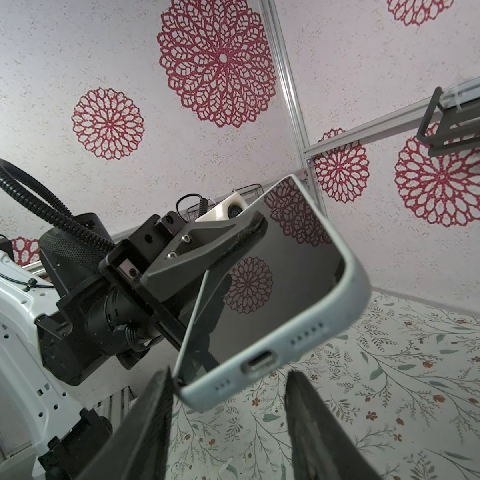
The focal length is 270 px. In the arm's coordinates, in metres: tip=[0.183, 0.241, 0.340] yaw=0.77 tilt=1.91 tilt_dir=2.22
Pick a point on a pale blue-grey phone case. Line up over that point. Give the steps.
Pale blue-grey phone case: at (306, 337)
Where the gripper would land: (231, 388)
Error right in the picture ~ 0.027 m
Error up in the picture ~ -0.022 m (measured parallel to the ground, though from here the point appears above the landing spot)
Picture right, in the arm's axes = (cos(yaw), sin(yaw)) = (cos(0.77), sin(0.77)) = (0.718, 0.696)
Picture up, in the arm's axes = (-sin(yaw), cos(yaw)) = (-0.696, 0.718)
Move = error right * picture right + error up * picture up = 0.027 * (0.718, 0.696) + (-0.022) * (-0.696, 0.718) = (0.035, 0.003) m
New position = tip + move = (0.183, 0.241) + (0.035, 0.003) = (0.218, 0.244) m
Length of the move = sqrt(0.035**2 + 0.003**2) = 0.035 m
Lined up before moving (within 0.02 m)? 0.035 >= 0.02, so no
